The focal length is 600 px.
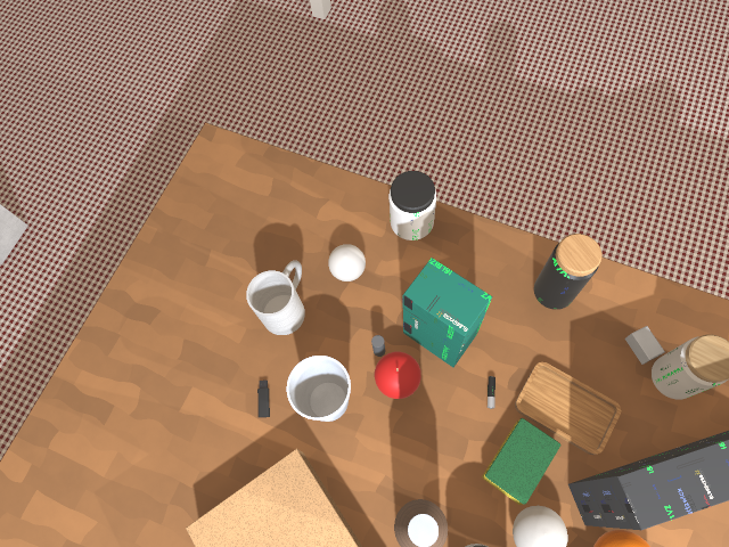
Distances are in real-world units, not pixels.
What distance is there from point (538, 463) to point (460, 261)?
316 mm

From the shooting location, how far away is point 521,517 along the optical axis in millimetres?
750

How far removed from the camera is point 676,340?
866mm

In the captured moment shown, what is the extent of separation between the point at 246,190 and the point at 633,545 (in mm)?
754

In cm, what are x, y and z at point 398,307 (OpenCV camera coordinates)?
(5.1, 5.1, 91.1)

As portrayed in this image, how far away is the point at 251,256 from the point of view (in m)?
0.958

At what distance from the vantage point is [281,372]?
886 millimetres

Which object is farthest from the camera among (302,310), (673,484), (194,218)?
(194,218)

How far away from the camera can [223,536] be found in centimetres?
75.3

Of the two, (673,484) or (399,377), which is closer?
(673,484)

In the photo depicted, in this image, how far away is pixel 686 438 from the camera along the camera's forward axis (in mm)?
816

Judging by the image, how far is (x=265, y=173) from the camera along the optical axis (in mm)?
1013

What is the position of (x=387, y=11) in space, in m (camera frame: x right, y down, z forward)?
(0.086, -0.965, 2.209)

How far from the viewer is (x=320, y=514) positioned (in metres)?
0.756

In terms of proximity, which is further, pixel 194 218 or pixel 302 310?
pixel 194 218

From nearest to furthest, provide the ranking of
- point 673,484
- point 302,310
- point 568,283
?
point 673,484
point 568,283
point 302,310

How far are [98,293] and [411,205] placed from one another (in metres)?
1.360

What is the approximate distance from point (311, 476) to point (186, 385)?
0.808 feet

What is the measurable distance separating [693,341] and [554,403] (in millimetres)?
198

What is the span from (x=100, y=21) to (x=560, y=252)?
85.79 inches

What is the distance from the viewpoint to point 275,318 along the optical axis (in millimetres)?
829

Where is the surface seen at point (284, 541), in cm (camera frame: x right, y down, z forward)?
(-10.0, 33.5, 74.7)
